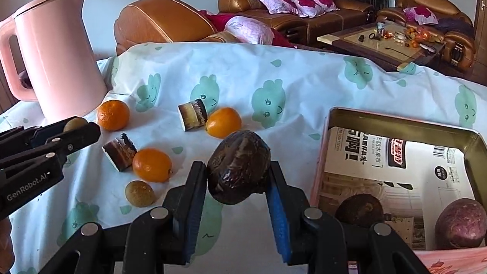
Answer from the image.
Operator: 1 cm of clearance, enough for the dark wrinkled fruit near (238, 166)? True or false?
Robot: False.
Operator: which is nearer, the pink jug or the dark wrinkled fruit near (238, 166)
Robot: dark wrinkled fruit
Operator: How much is the distance from the dark wrinkled fruit near (238, 166) to the pink jug near (48, 27)? Report lengths in cm. No need to be exact.
Robot: 36
